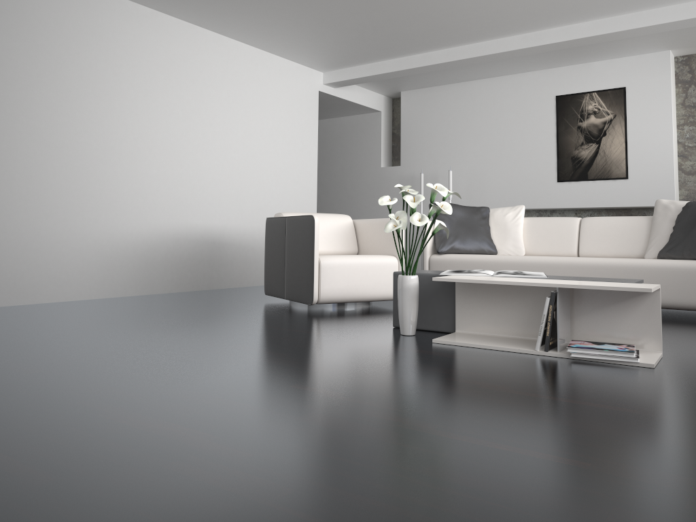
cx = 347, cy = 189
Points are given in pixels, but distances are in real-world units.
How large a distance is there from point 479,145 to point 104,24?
177 inches

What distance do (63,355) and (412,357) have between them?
1.46 meters

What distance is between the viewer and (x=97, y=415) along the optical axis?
1.67m

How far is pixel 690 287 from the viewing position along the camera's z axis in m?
3.91

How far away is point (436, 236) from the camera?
502cm

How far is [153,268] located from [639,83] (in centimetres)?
527

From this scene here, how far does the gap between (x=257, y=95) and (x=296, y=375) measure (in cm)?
452

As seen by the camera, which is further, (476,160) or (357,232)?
(476,160)

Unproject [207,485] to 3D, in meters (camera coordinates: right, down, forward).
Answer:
(-0.28, 0.60, 1.21)

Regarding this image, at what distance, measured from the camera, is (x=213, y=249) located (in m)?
5.74

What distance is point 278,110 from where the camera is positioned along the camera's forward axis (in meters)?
6.58

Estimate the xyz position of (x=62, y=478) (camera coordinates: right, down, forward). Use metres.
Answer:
(-0.59, 0.60, 1.24)

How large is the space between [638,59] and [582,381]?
5.27 m

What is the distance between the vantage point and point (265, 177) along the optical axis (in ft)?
20.9

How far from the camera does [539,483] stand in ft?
4.07

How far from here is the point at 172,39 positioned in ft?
17.9

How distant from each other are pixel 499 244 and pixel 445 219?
517 mm

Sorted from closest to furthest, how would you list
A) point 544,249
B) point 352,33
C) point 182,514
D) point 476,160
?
1. point 182,514
2. point 544,249
3. point 352,33
4. point 476,160

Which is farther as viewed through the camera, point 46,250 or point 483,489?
point 46,250

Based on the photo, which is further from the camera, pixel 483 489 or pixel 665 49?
pixel 665 49

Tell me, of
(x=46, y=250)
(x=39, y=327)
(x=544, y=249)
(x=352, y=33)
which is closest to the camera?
(x=39, y=327)

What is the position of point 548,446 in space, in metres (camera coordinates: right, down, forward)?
(0.49, 0.63, 1.46)

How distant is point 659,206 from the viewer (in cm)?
463
